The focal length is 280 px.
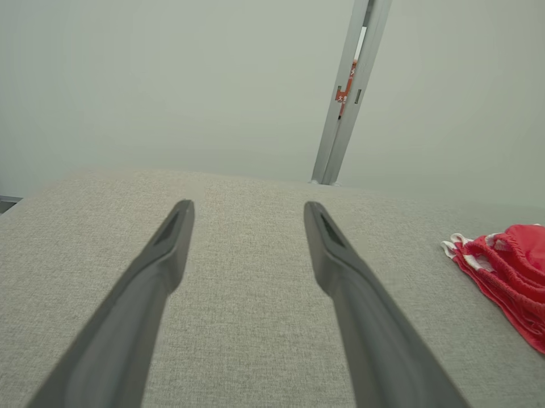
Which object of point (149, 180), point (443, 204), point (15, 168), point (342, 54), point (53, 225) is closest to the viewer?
point (53, 225)

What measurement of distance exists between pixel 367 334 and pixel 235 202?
332 mm

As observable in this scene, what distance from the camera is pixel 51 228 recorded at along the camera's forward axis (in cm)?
28.7

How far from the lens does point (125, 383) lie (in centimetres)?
5.4

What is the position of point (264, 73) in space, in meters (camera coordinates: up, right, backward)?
(0.317, -0.020, -0.663)

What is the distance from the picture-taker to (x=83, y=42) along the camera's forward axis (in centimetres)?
58.5

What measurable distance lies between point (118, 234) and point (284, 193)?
244mm

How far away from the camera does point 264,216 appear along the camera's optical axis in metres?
0.364

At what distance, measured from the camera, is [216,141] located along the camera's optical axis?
2.426 ft

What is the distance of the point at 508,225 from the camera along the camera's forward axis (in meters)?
0.470

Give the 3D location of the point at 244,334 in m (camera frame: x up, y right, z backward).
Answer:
(-0.104, -0.022, -0.221)

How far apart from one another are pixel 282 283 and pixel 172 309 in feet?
0.338

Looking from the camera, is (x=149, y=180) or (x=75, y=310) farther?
(x=149, y=180)

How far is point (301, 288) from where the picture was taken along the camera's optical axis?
0.269 m

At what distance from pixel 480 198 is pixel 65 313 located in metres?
1.053

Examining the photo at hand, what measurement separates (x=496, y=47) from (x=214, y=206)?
77.6 cm

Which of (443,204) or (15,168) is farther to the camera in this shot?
(15,168)

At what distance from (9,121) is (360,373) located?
3.201 feet

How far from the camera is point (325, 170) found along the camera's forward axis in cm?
81.3

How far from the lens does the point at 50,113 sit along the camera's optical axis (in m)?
0.656

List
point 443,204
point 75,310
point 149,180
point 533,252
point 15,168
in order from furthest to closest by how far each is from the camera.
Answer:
point 15,168
point 443,204
point 149,180
point 533,252
point 75,310

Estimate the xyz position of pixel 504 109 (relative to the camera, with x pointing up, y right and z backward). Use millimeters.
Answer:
(246, 597, -757)

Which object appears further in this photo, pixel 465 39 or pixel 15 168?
pixel 15 168
